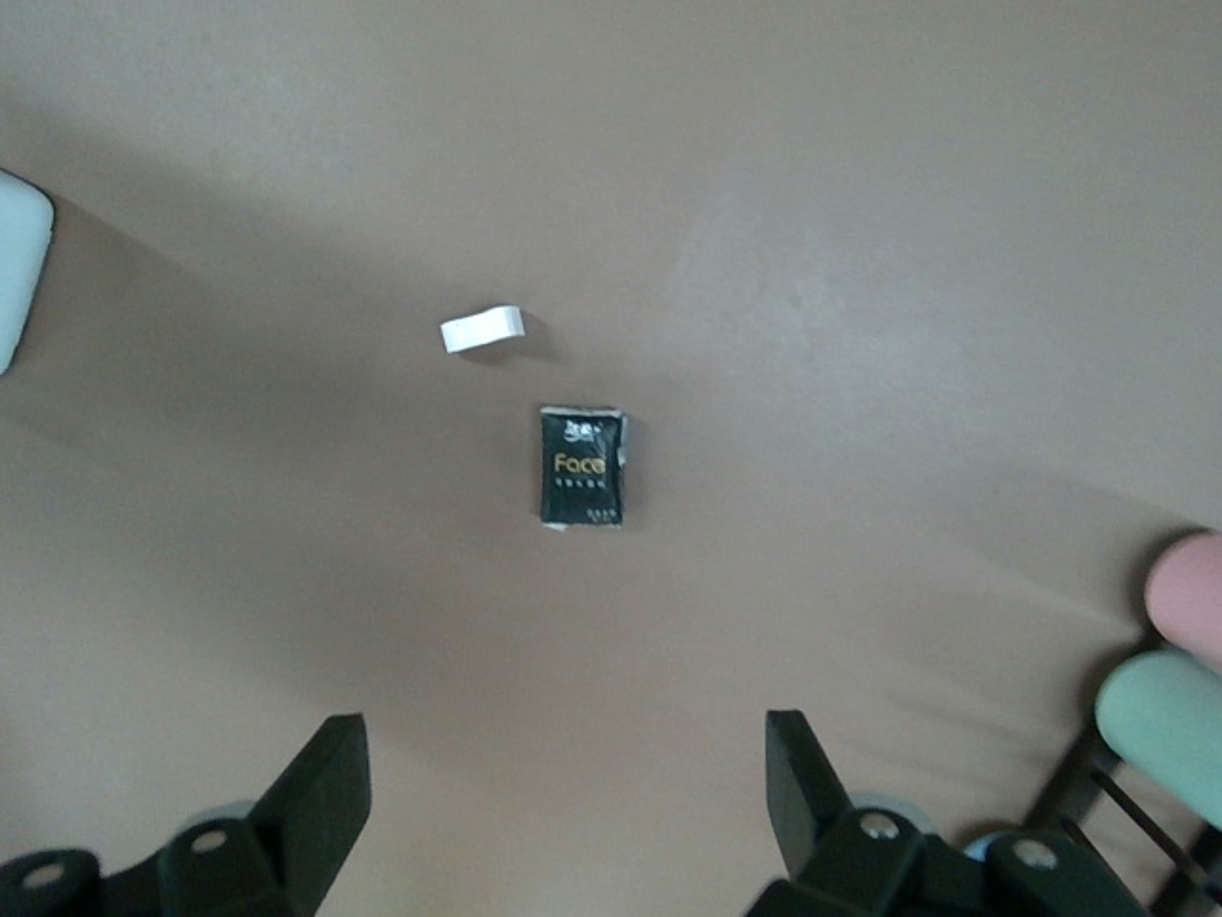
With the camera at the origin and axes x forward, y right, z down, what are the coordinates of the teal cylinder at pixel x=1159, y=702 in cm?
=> (43.2, 32.2, 14.2)
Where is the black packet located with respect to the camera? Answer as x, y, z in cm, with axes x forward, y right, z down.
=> (46.2, -2.0, -1.4)
